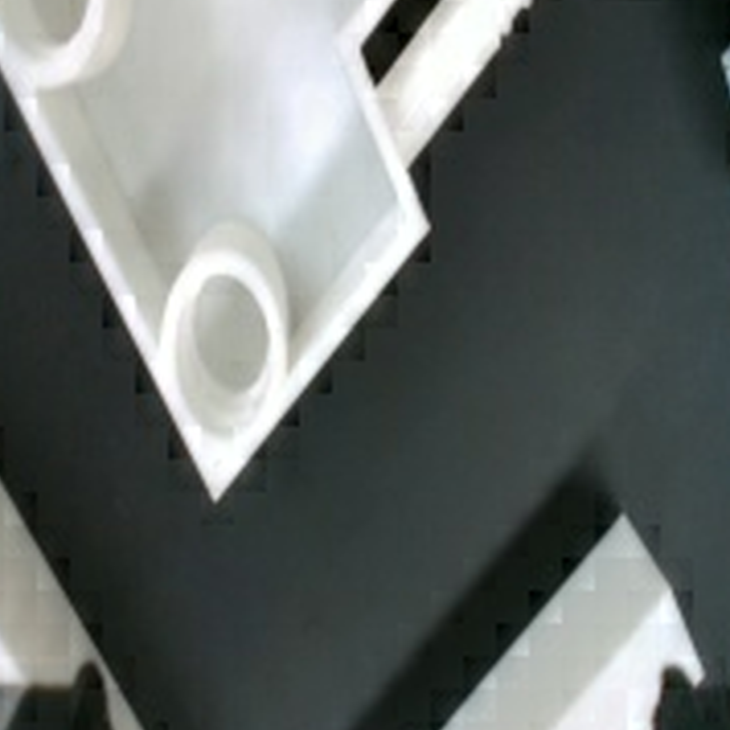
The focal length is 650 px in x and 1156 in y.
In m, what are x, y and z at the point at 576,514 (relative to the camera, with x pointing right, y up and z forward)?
(0.068, -0.027, 0.213)

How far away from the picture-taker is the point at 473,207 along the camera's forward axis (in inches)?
7.67

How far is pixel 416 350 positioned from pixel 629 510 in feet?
0.253

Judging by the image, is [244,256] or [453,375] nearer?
[244,256]

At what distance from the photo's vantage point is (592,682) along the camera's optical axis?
18.8 centimetres

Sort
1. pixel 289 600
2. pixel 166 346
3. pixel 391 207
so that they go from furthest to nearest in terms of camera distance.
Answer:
pixel 289 600, pixel 391 207, pixel 166 346

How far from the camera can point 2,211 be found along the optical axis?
18.5 cm

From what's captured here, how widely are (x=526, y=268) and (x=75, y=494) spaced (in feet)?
0.476

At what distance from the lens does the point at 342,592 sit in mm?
212

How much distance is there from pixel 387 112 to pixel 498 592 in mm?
99

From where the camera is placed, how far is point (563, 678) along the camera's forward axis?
196mm

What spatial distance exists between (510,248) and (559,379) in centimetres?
2.9

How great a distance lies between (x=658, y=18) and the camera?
190mm

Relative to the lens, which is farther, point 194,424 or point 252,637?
point 252,637

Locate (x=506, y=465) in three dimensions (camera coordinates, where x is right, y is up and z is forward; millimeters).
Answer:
(45, -18, 209)

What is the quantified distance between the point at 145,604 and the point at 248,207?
0.082 metres

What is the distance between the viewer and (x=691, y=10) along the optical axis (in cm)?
19.0

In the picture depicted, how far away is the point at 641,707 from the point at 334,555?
0.309 feet

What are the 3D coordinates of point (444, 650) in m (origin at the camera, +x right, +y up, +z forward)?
(0.027, -0.054, 0.218)

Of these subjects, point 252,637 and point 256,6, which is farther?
point 252,637

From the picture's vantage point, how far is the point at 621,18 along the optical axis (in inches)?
7.45

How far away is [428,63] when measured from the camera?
0.170m

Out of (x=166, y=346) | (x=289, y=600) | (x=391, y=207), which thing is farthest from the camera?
(x=289, y=600)
